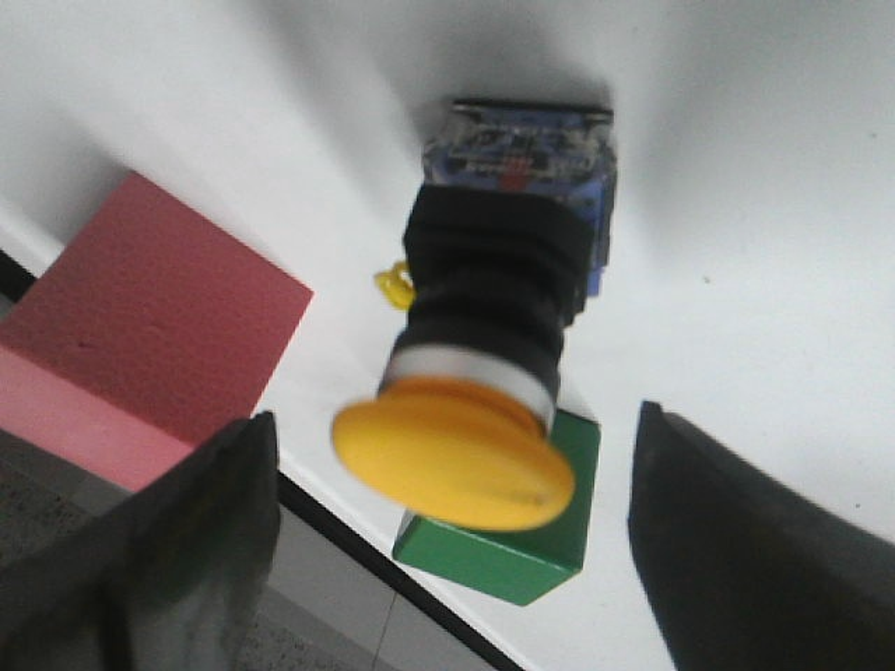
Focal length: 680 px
If y grows downward from the top of the photo, does the yellow cap at x=445, y=446 have a smaller y than the green cube at x=513, y=566?
Answer: Yes.
If the yellow cap at x=445, y=446 and the green cube at x=513, y=566 were lined up directly in front of the lens without changing how far each is from it, which would stay fully visible, the yellow cap at x=445, y=446 or the green cube at x=513, y=566?
Answer: The yellow cap.
If the green cube at x=513, y=566 and the yellow cap at x=445, y=446 were towed in a line straight toward the camera, would the green cube at x=513, y=566 be in front?
Answer: No.
